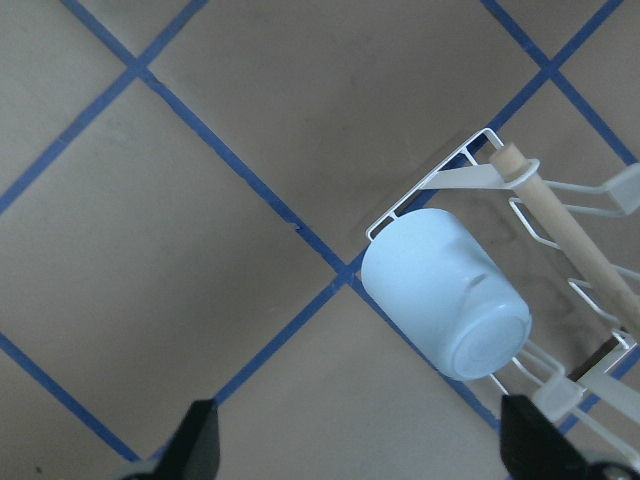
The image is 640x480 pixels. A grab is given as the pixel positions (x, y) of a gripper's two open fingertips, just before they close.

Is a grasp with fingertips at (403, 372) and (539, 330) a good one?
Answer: Yes

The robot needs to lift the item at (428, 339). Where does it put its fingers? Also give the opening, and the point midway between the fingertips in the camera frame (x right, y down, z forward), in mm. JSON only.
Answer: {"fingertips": [[403, 355], [519, 273]], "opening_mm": 80, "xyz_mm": [79, 42, 263]}

